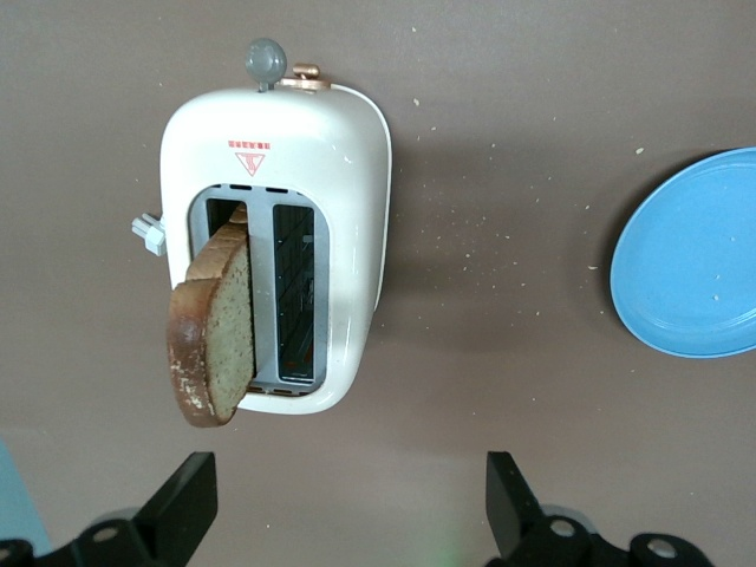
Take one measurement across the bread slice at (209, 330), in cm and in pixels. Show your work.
Real span ~ 10.3 cm
Endpoints: (205, 245), (214, 425)
Span in the image = sqrt((214 - 205)**2 + (425 - 245)**2) = 180 px
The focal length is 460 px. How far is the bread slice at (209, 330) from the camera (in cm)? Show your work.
Depth = focal length * real span / span in the image = 460 * 10.3 / 180 = 26.3 cm
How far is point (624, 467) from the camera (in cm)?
53.4
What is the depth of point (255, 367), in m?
0.325
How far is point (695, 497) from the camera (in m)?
0.544
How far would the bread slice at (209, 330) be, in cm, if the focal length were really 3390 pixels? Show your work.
Depth = focal length * real span / span in the image = 3390 * 10.3 / 180 = 194.0 cm
